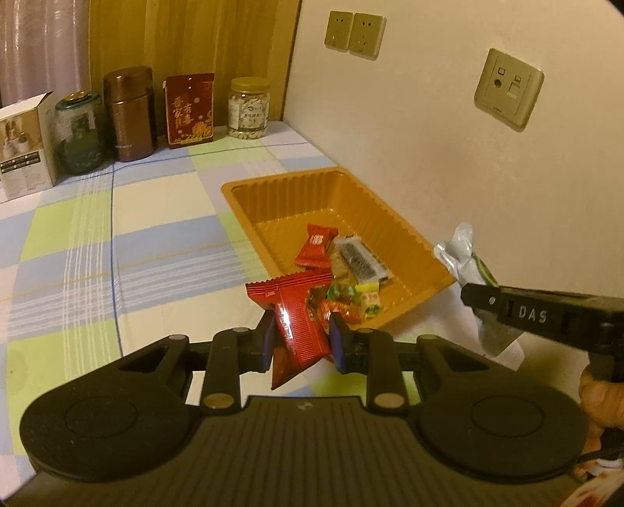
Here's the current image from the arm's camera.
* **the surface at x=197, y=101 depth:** 537 mm
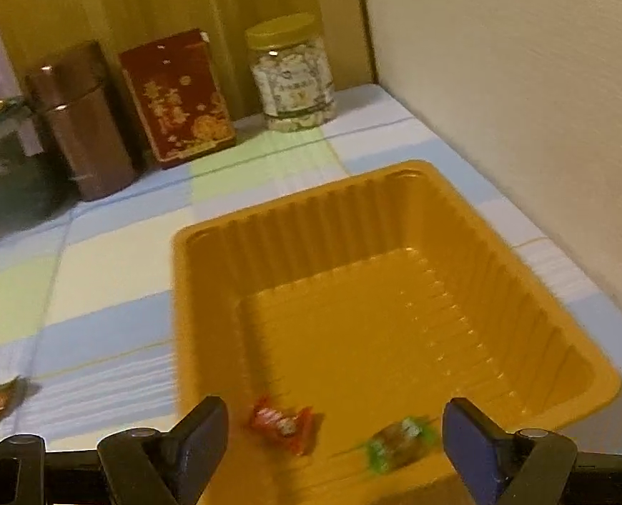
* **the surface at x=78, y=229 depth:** 617 mm
